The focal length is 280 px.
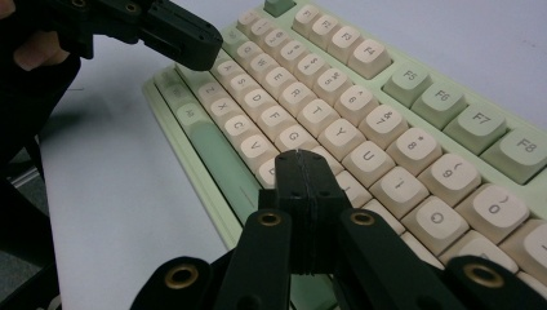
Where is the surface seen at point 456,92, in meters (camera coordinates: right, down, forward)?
(0.085, -0.029, 0.129)

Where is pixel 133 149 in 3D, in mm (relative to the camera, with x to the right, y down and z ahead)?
(-103, -4, 207)

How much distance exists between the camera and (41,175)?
8.82 inches

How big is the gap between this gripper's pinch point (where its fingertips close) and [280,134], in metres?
0.041

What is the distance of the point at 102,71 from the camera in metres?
0.273

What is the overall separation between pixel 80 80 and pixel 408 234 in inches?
12.13

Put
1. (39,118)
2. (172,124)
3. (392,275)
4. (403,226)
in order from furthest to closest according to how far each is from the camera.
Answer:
(39,118) > (172,124) > (403,226) > (392,275)

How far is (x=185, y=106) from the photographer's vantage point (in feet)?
0.588

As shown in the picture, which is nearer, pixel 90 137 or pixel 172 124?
pixel 172 124

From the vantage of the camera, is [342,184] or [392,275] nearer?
[392,275]

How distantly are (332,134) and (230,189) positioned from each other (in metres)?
0.058

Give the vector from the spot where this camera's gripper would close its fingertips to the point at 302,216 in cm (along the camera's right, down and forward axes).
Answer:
(-0.1, 1.0, -3.7)

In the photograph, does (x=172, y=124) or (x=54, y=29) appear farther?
(x=172, y=124)

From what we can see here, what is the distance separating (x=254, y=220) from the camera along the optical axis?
0.069 metres

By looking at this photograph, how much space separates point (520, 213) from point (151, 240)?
17.5 cm

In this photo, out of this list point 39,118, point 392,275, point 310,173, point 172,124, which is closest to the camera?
point 392,275

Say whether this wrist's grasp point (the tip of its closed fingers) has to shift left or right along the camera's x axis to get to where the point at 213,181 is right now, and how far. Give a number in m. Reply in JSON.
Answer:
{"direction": "left", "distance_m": 0.040}

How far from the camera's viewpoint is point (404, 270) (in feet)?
0.168

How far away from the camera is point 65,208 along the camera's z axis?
190 mm

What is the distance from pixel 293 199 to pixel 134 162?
0.534 feet

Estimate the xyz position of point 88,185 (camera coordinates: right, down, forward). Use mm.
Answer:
(-131, 22, 197)

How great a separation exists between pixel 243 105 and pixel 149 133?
8.8 centimetres

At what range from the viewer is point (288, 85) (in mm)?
168

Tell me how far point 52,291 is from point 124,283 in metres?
0.275

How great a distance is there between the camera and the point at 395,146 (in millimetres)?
128

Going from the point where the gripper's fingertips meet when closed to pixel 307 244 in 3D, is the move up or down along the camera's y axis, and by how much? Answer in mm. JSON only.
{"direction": "down", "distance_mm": 18}

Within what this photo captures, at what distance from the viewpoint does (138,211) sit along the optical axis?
0.177 meters
